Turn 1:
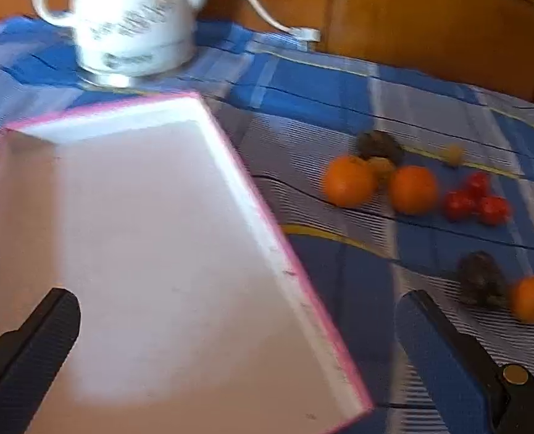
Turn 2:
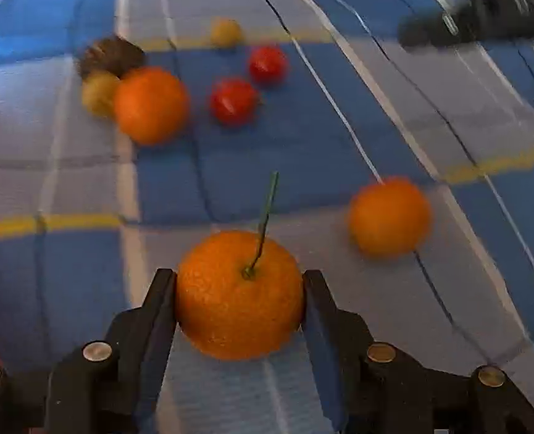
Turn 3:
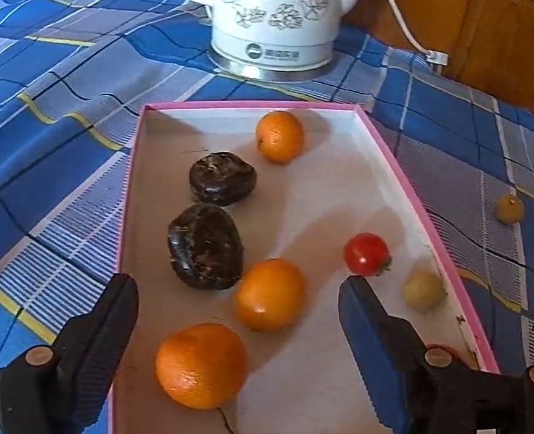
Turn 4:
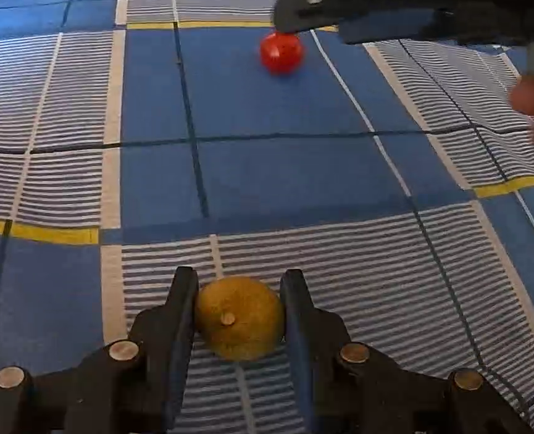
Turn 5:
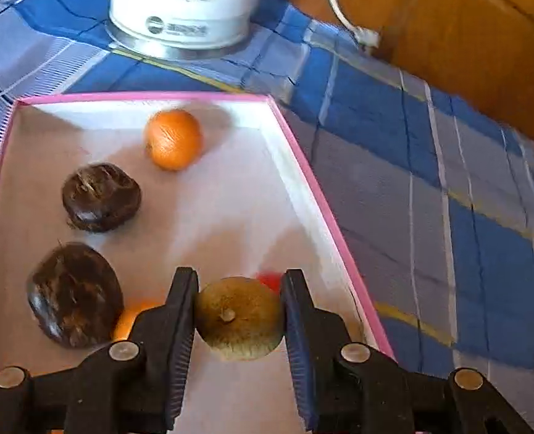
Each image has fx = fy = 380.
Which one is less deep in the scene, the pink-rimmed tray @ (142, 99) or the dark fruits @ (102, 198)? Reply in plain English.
The dark fruits is closest.
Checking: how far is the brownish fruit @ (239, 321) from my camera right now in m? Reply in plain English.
0.106 meters from the camera.
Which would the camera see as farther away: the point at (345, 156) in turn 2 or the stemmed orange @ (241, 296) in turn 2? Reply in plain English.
The point at (345, 156) in turn 2, it's more distant.
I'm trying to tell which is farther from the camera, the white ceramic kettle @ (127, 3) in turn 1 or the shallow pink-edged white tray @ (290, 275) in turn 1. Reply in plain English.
I think the white ceramic kettle.
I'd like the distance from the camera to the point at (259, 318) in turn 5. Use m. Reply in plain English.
Roughly 0.108 meters from the viewpoint.
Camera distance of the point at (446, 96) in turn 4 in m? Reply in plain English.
Roughly 0.226 meters from the viewpoint.
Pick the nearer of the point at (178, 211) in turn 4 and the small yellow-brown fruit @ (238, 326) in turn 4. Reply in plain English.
The small yellow-brown fruit @ (238, 326) in turn 4 is closer to the camera.
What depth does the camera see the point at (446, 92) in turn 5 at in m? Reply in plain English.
The point at (446, 92) in turn 5 sits about 0.501 meters away.
